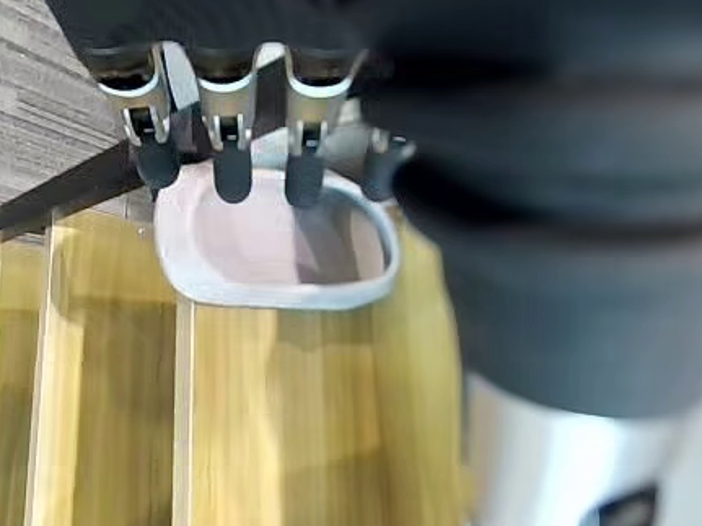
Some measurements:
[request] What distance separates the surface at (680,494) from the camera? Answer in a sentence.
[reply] Measured from the camera, the surface at (680,494) is 334 mm away.
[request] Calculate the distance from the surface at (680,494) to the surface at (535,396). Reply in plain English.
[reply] Straight-line distance, the surface at (680,494) to the surface at (535,396): 321 mm.
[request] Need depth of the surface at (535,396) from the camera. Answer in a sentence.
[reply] Relative to the camera, the surface at (535,396) sits at a depth of 93 mm.
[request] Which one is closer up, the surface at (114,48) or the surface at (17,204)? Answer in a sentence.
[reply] Of the surface at (114,48) and the surface at (17,204), the camera is closer to the surface at (114,48).
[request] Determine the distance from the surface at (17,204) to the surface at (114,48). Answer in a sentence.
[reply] Measured point to point, the surface at (17,204) and the surface at (114,48) are 353 mm apart.
